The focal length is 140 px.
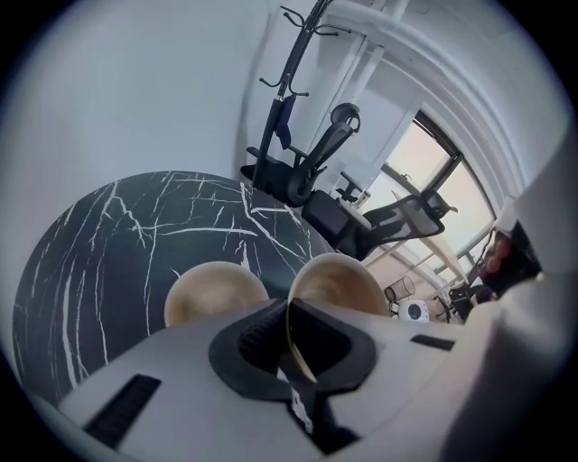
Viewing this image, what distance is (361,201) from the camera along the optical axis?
1.31 meters

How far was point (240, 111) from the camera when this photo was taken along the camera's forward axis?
630mm

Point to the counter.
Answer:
(136, 244)

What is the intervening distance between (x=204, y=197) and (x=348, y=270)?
1.091 ft

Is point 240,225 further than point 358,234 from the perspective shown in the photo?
No

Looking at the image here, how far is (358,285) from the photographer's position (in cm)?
13.8

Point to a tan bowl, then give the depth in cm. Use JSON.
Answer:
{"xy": [336, 281], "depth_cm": 14.3}

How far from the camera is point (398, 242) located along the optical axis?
1080 millimetres

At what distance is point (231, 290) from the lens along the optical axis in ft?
0.58

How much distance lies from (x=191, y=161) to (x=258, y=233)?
675 mm

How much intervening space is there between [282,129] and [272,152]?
0.77 metres

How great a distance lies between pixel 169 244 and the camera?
0.631 feet

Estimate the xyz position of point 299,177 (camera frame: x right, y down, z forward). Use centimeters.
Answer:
(7.6, -37.8, 89.5)

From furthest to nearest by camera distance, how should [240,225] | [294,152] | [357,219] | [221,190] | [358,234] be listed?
[294,152] → [358,234] → [357,219] → [221,190] → [240,225]

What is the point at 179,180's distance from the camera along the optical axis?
0.30 metres

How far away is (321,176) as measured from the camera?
5.138 ft

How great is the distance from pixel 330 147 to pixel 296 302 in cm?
114.7

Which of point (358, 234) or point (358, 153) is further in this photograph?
point (358, 153)

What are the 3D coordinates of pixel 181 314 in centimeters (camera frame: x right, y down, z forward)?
(-13.0, 10.0, 12.5)
